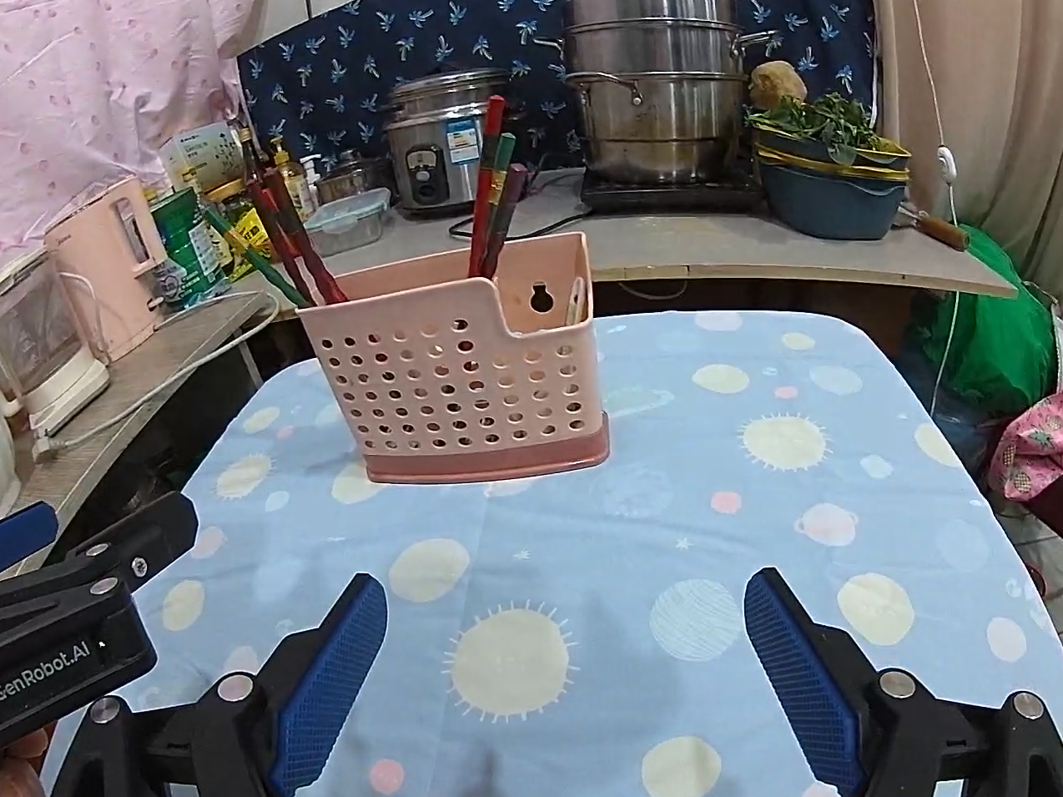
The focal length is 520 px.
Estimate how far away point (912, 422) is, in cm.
35.1
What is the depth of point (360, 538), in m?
0.331
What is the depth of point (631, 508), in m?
0.322
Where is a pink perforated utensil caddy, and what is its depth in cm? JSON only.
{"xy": [454, 378], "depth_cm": 31.4}
